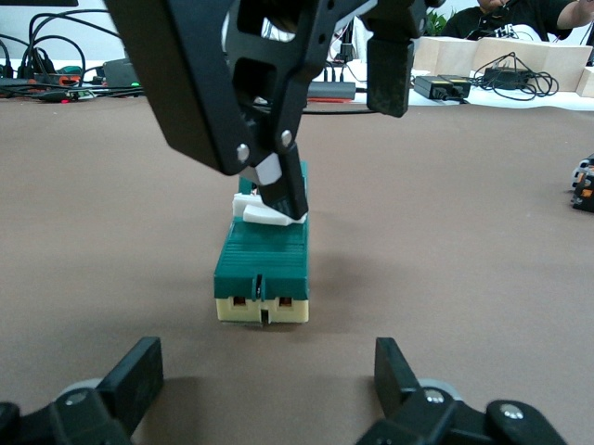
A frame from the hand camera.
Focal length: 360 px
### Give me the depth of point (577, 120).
53.7 cm

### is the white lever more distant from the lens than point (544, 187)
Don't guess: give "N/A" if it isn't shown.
no

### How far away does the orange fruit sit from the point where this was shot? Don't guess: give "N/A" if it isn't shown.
N/A

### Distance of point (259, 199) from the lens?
18.6 cm

